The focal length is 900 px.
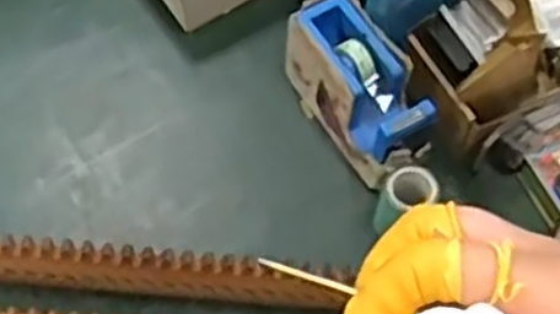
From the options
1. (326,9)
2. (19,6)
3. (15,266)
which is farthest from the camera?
(19,6)

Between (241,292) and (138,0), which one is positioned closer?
(241,292)

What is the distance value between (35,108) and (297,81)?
0.711 ft

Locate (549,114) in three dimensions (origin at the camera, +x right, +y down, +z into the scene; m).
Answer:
(0.211, -0.033, 0.717)

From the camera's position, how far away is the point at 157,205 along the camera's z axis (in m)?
0.714

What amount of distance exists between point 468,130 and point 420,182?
0.293ft

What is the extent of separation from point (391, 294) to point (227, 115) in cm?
49.9

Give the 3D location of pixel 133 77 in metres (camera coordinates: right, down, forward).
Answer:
(-0.122, -0.066, 0.749)

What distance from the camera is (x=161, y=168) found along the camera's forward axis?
0.726 metres

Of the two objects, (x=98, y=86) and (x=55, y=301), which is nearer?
(x=55, y=301)

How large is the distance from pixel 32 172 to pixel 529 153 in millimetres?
399

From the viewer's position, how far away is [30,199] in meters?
0.695

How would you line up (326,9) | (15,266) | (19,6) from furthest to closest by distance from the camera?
(19,6) → (326,9) → (15,266)

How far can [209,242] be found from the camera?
2.317 feet

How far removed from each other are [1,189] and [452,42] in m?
0.373

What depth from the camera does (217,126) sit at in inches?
29.58

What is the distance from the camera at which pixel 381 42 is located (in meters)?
0.687

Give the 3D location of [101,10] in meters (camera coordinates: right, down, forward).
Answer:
(-0.156, -0.127, 0.784)

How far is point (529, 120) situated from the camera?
2.356 ft

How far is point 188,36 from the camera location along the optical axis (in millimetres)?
779

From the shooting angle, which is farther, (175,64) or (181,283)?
(175,64)

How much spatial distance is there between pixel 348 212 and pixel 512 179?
0.147 meters

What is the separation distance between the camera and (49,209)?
691 millimetres
